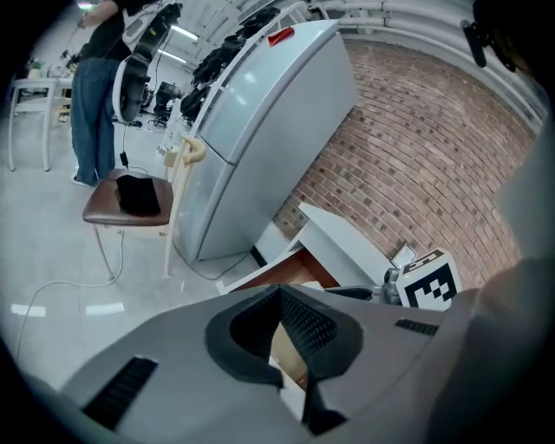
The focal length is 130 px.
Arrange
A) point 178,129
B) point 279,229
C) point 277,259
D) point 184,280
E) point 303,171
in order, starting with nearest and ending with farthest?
point 277,259
point 184,280
point 303,171
point 279,229
point 178,129

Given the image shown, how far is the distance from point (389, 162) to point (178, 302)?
1.395 metres

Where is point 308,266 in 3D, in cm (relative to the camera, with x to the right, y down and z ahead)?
(10.6, 15.7, 44.7)

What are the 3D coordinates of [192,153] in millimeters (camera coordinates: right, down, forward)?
(-247, -197, 310)

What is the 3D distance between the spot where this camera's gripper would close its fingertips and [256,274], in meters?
0.213

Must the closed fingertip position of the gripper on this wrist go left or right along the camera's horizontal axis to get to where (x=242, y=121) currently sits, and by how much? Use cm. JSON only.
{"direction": "left", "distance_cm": 14.3}

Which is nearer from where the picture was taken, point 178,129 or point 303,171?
point 303,171

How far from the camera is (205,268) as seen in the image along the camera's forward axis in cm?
75.9

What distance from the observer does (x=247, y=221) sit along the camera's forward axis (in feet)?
2.680

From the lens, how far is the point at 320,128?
62.5cm

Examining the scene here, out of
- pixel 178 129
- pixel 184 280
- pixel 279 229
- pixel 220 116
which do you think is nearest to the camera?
pixel 220 116

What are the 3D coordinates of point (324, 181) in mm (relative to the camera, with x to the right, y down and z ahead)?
(310, -275, 832)

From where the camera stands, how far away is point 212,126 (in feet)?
1.805

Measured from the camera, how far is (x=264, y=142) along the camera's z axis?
1.628 ft

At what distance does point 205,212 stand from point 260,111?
0.482 metres

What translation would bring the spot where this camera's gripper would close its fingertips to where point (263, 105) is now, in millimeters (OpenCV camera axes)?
(-62, -469, 261)

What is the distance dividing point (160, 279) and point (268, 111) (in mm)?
945

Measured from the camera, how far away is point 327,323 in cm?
5.8

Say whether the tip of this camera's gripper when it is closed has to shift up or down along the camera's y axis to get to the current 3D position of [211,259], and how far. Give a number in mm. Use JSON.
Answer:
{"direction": "down", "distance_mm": 207}

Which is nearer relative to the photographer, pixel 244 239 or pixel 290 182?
pixel 290 182

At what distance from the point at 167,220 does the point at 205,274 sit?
47.3cm

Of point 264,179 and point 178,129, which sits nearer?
point 264,179

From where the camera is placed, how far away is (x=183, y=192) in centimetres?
36.7

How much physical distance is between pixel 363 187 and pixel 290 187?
46.4cm

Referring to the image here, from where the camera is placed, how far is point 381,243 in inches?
24.83

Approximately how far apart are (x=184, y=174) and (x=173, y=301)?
62.5 cm

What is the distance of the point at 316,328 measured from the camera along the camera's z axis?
6.4 centimetres
